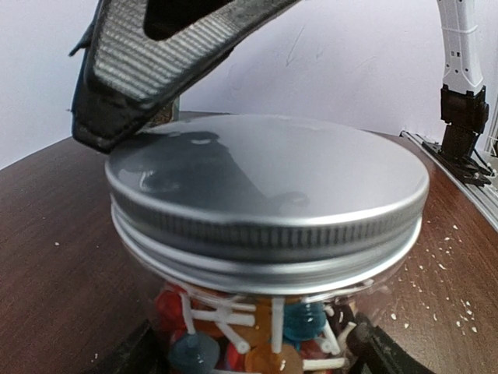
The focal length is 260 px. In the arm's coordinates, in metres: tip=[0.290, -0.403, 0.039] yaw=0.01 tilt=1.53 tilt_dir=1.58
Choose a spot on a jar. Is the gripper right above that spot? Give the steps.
Jar: at (268, 230)
Where the gripper would land: (255, 365)
Error right in the picture ~ -0.001 m
Error up in the picture ~ -0.024 m (as if seen from straight overhead; perspective puts the point's pixel above the landing spot)
Picture right, in the arm's axes = (cos(yaw), sin(yaw)) = (cos(0.01), sin(0.01)) = (1.000, 0.010)
Picture up, in the arm's axes = (-sin(yaw), cos(yaw)) = (-0.010, 1.000)
Move = error right * picture right + error up * picture up = -0.001 * (1.000, 0.010) + (-0.024) * (-0.010, 1.000) = (-0.001, -0.024) m
Goal = tip + move = (0.290, -0.403) + (-0.001, -0.024) = (0.289, -0.427) m
Length of the move = sqrt((-0.001)**2 + (-0.024)**2) = 0.024 m
Lined up (within 0.02 m)? 0.024 >= 0.02, so no
